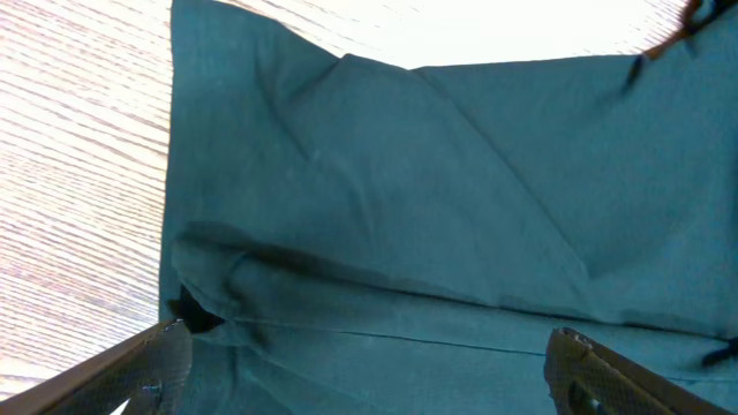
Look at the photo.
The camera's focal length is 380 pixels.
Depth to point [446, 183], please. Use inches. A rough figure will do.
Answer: 10
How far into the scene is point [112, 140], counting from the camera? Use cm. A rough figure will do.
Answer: 22
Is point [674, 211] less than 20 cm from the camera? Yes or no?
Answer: no
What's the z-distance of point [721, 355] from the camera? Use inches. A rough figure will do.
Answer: 11
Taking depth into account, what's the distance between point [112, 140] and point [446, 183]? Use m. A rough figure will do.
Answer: 0.21
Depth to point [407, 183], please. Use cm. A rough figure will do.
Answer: 25
